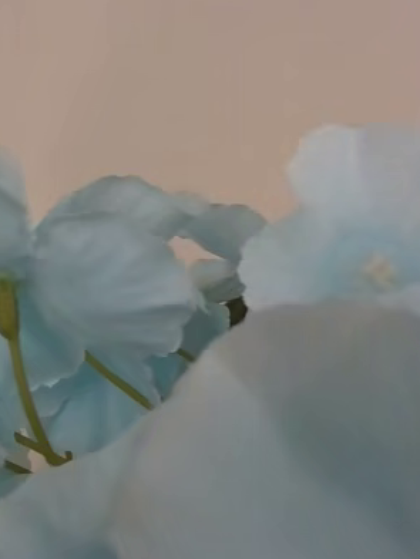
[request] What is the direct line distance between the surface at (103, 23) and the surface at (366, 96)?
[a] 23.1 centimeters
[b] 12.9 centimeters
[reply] [b]
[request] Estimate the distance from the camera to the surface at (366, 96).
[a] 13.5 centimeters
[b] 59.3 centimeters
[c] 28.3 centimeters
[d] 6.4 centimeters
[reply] [c]
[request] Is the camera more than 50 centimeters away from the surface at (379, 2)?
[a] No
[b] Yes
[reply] [a]
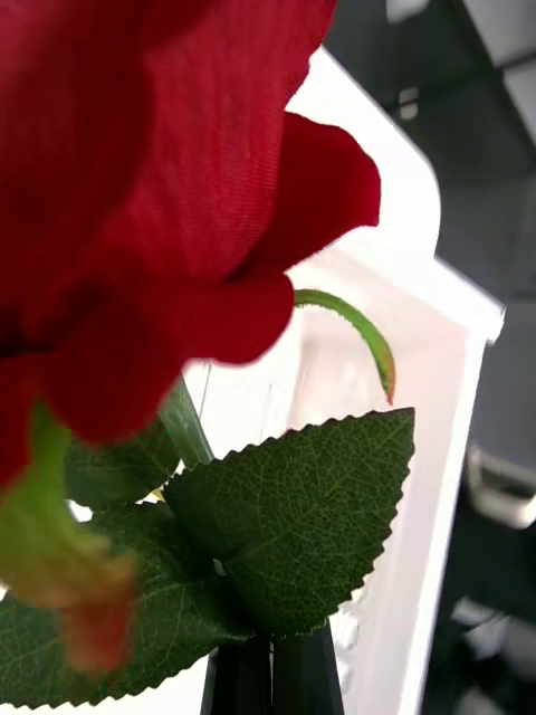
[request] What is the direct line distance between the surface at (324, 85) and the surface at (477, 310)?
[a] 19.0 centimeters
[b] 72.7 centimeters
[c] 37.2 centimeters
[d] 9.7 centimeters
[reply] [a]
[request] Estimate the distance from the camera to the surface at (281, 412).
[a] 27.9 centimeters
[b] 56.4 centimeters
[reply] [a]
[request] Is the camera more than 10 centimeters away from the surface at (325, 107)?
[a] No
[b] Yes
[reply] [b]
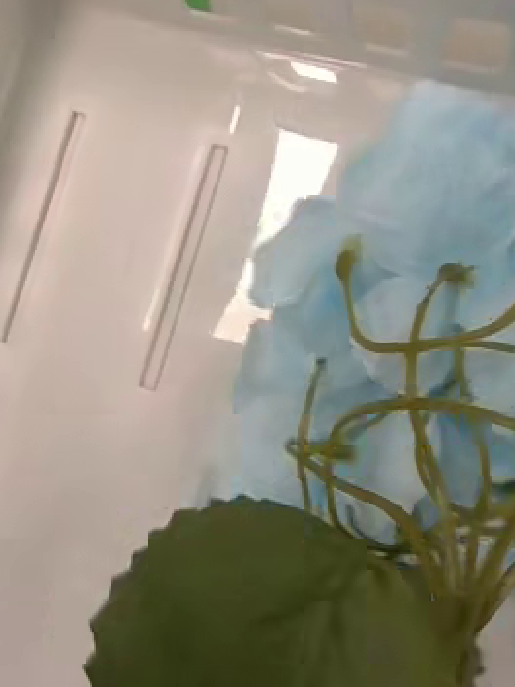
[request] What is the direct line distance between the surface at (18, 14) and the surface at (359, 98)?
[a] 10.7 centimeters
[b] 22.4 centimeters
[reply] [a]
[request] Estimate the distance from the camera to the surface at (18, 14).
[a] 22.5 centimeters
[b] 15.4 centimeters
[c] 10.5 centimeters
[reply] [a]
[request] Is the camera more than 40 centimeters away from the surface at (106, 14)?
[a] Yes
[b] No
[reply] [b]
